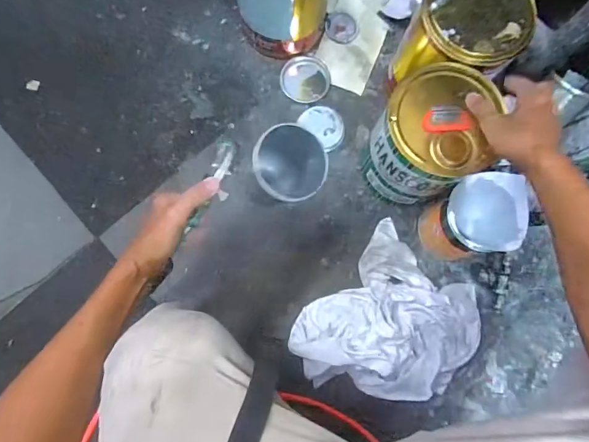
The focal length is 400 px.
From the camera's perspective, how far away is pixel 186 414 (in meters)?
0.314

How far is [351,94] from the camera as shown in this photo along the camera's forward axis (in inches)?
30.47

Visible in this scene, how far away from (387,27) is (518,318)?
0.598 m

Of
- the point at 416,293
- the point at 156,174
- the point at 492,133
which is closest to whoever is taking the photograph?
the point at 492,133

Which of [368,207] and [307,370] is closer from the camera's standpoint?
[307,370]

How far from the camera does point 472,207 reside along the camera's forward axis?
624 mm

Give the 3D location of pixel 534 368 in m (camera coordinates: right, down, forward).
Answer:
(0.411, 0.253, 0.690)

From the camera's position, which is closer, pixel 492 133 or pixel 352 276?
pixel 492 133

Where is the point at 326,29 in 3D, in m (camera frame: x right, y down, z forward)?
(0.061, -0.369, 0.776)

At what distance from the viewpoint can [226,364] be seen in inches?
13.33

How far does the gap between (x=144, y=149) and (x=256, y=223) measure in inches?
9.78

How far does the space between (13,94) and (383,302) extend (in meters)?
0.739

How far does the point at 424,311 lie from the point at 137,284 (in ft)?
1.426

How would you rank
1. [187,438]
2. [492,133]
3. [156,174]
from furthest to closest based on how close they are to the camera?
[156,174] > [492,133] > [187,438]

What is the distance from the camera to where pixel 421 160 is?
1.803ft

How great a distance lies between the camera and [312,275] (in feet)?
2.287

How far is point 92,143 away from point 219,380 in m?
0.571

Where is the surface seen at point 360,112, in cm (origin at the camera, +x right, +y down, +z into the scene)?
(12.5, -20.8, 76.7)

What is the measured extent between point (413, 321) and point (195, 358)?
41.3 centimetres

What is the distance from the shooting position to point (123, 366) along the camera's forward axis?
1.085ft

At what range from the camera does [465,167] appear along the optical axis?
54.4cm

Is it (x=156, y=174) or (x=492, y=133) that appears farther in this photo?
(x=156, y=174)

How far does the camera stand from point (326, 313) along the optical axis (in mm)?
675
